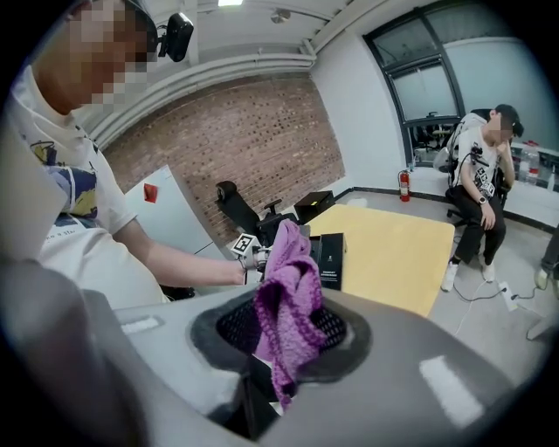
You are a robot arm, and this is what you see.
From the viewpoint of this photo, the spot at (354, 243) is 17 inches away.
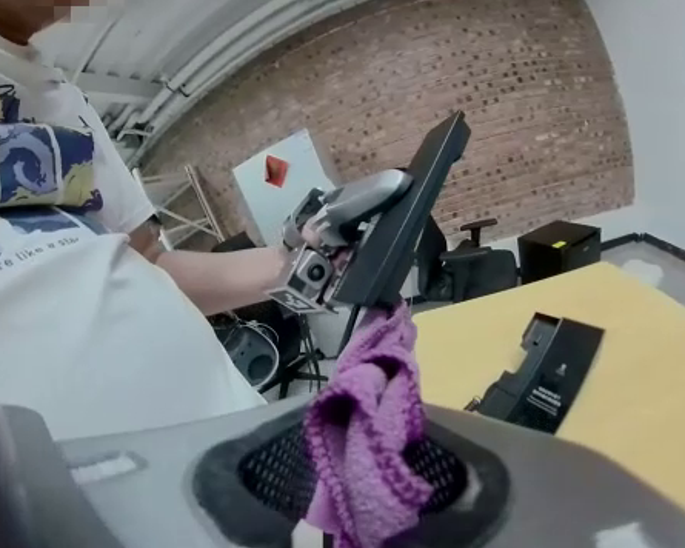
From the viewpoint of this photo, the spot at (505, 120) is 52 inches away.
